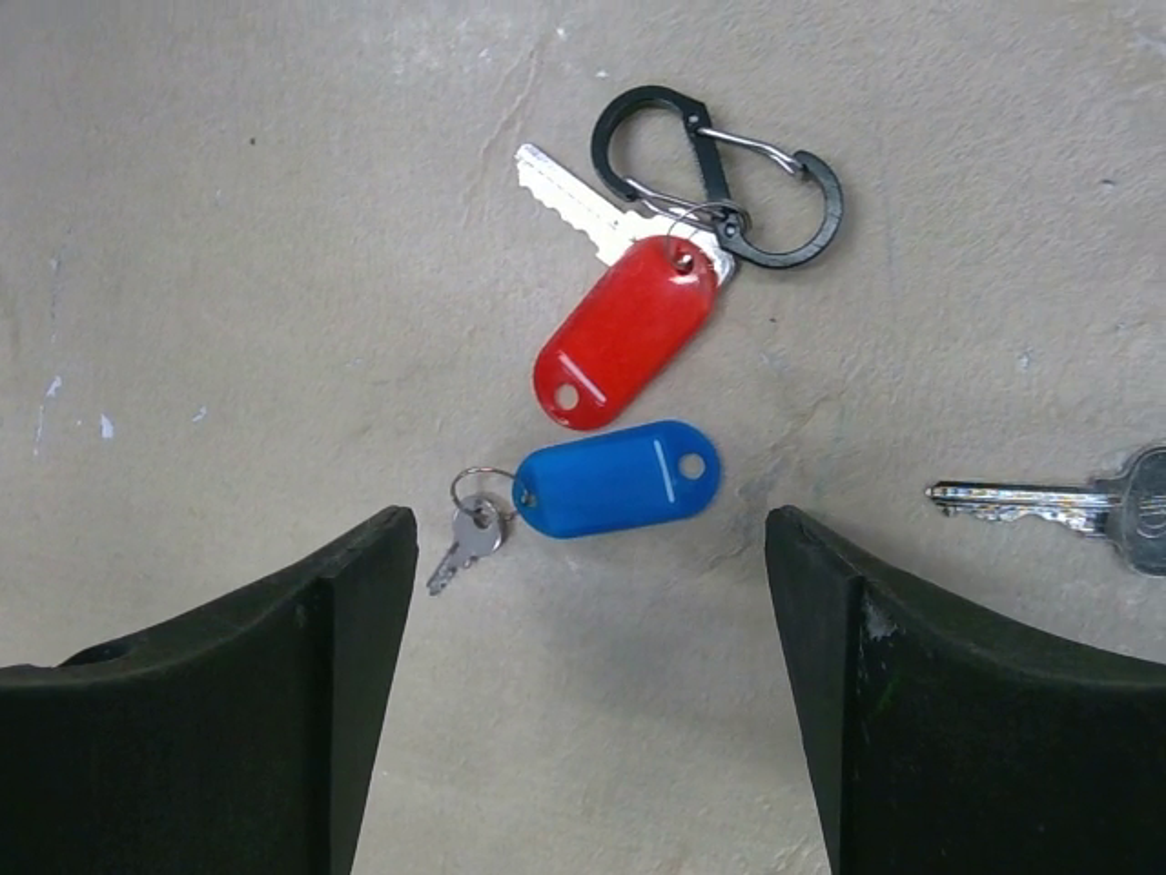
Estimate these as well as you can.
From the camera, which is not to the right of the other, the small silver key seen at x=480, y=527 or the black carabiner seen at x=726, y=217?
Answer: the small silver key
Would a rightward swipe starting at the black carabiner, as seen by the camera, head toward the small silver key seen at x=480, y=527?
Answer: no
